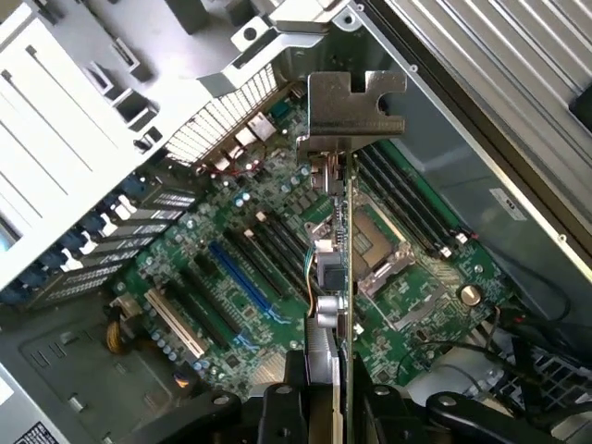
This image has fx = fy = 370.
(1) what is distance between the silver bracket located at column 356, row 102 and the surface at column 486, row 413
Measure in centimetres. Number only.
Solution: 8.5
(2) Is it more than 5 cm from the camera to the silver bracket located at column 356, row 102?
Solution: yes
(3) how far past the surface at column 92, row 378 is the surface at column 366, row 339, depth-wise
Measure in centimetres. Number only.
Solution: 8.0
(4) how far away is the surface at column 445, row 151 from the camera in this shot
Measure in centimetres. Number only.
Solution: 27.7
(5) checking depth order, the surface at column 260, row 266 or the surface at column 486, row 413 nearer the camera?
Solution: surface at column 486, row 413
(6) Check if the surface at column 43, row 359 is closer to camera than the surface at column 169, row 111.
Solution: no
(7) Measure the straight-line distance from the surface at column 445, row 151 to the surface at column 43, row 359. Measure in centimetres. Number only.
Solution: 34.2
